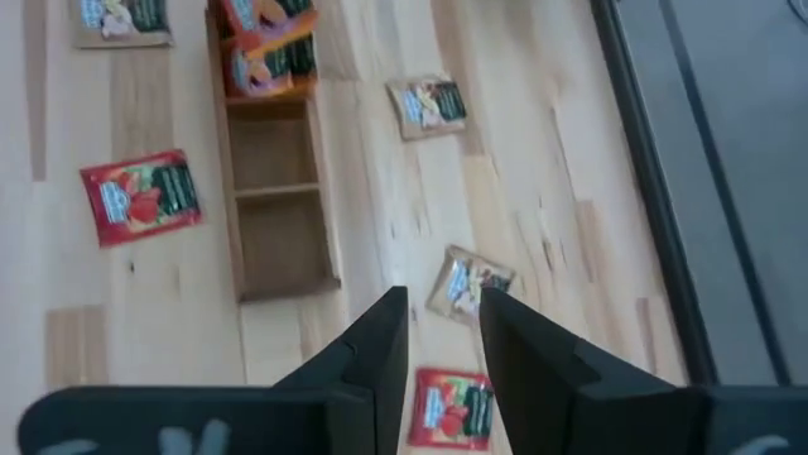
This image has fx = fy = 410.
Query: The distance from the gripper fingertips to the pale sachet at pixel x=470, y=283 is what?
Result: 287 millimeters.
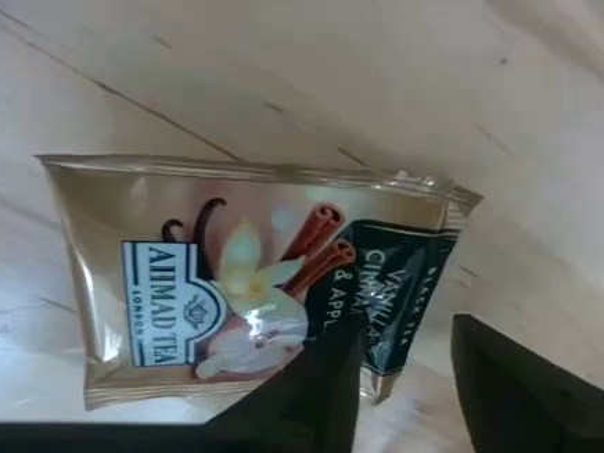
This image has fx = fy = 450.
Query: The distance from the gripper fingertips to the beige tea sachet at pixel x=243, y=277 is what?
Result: 44 millimeters.
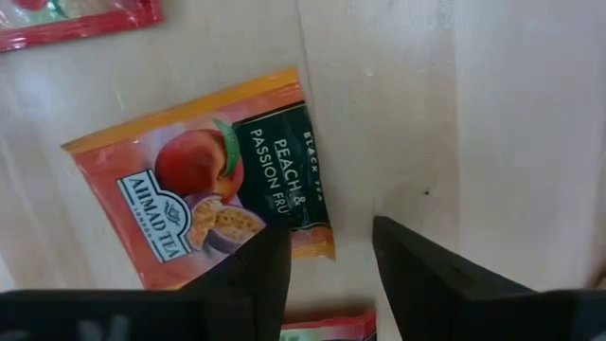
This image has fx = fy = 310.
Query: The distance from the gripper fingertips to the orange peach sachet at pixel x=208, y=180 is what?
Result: 46 millimeters.
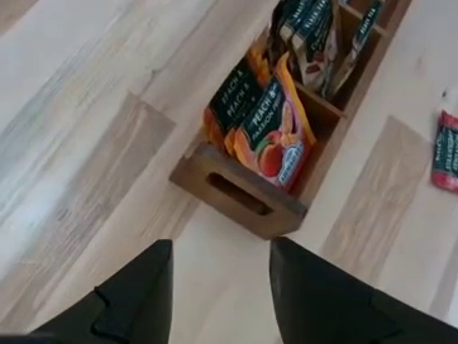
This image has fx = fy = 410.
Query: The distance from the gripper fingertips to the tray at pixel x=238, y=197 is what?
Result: 136 millimeters.
